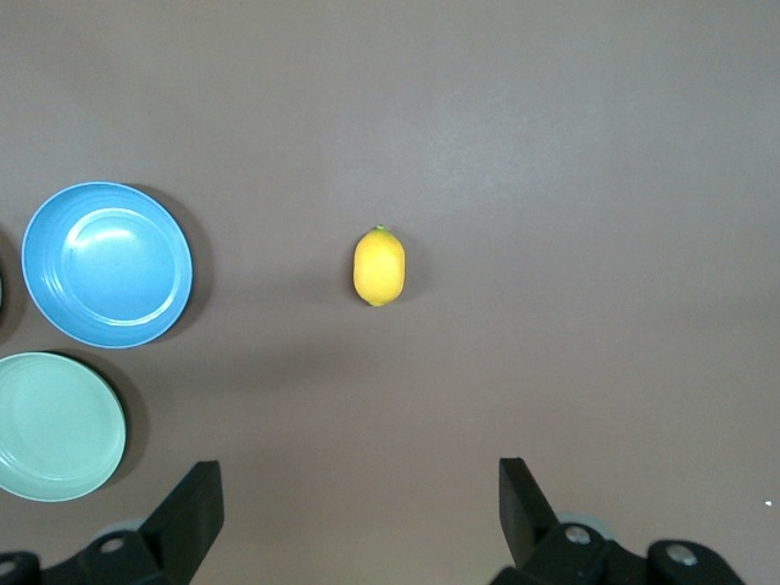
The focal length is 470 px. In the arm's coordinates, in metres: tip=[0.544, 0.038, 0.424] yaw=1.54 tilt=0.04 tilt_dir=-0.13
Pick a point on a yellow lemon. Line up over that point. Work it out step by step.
Yellow lemon: pixel (380, 258)
Spot straight below the gripper: (381, 294)
Gap right in the picture ≈ -0.001 m
Gap up in the picture ≈ 0.041 m
Picture right, in the arm's axes = (cos(yaw), sin(yaw)) = (cos(1.54), sin(1.54)) = (0.031, 1.000)
Picture up, in the arm's axes = (-sin(yaw), cos(yaw)) = (-1.000, 0.031)
Move = gap right * picture right + gap up * picture up = -0.001 * (0.031, 1.000) + 0.041 * (-1.000, 0.031) = (-0.041, 0.000) m
Target = tip + move = (0.544, 0.038) + (-0.041, 0.000) = (0.503, 0.038) m
Distance to move = sqrt((-0.041)^2 + 0.000^2) = 0.041 m
Lined up already (within 0.02 m)? 0.041 >= 0.02, so no
